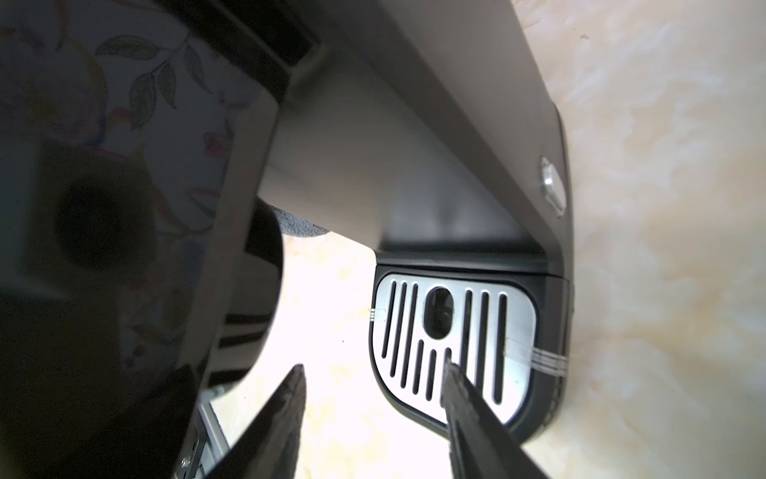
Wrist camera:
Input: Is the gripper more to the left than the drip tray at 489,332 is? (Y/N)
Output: Y
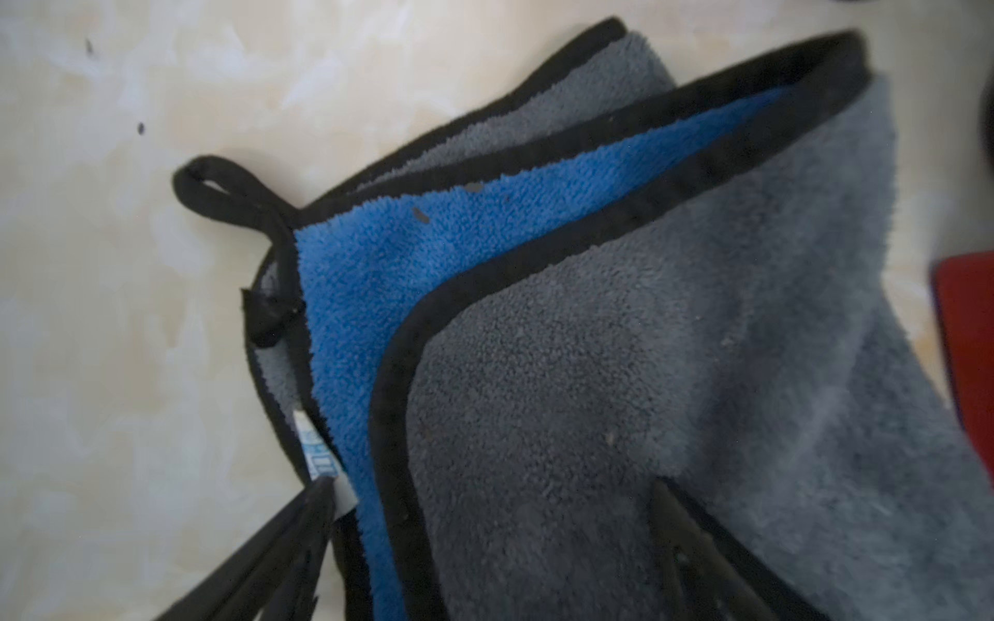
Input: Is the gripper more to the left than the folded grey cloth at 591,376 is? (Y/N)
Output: Y
